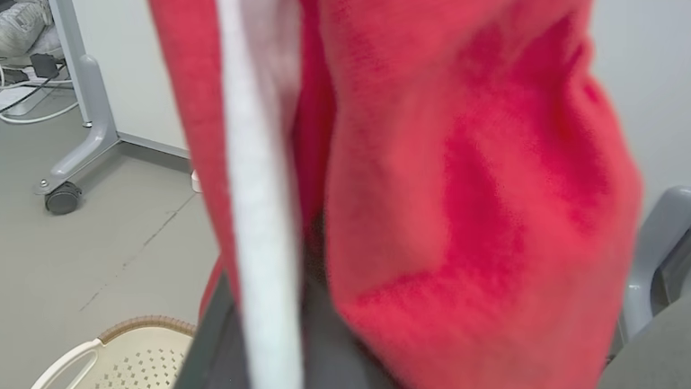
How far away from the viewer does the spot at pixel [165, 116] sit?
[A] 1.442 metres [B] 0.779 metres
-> [B] 0.779 metres
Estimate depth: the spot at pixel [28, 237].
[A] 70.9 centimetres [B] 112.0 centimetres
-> [A] 70.9 centimetres
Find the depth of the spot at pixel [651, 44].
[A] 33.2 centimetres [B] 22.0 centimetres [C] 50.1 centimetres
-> [C] 50.1 centimetres
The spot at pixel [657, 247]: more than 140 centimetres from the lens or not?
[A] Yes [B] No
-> [B] No
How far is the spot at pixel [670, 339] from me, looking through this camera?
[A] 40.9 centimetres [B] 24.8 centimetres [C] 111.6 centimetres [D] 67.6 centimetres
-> [A] 40.9 centimetres
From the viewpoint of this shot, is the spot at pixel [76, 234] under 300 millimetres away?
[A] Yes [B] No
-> [B] No
